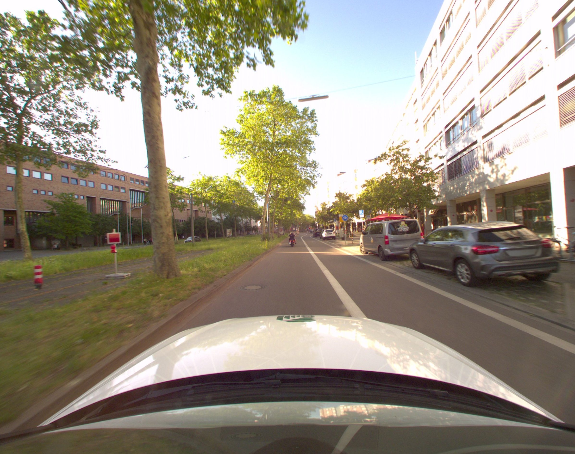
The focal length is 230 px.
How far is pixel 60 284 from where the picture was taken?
29.1 feet

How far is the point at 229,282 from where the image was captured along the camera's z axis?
710 centimetres

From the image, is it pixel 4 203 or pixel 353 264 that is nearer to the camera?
pixel 353 264

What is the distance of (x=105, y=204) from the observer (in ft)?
217

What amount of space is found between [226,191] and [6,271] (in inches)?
1598

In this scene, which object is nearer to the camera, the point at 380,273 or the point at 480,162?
the point at 380,273

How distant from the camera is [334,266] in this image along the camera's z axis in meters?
9.85

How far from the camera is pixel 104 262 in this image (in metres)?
15.1

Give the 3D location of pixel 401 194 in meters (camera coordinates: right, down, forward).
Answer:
(9.88, -2.73, 19.90)

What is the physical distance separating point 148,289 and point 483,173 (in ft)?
70.1

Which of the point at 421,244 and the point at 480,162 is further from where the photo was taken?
the point at 480,162

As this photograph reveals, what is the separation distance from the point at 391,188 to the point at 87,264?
24.8 meters

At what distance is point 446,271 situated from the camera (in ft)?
21.6

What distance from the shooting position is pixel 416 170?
71.4ft

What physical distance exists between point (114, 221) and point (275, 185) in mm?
43362

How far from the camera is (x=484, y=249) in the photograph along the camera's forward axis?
16.8ft

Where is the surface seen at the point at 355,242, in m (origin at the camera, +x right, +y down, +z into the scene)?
(7.72, 1.78, 25.97)

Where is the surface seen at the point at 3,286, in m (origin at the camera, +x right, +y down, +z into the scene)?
(-10.93, 2.26, 9.26)

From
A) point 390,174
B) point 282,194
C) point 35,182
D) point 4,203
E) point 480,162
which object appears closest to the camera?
point 480,162

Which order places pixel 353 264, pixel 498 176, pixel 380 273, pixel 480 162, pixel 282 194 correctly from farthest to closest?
1. pixel 282 194
2. pixel 480 162
3. pixel 498 176
4. pixel 353 264
5. pixel 380 273

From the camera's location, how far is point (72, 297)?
22.4 ft

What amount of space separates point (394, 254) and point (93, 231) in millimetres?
57591

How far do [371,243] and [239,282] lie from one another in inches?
311
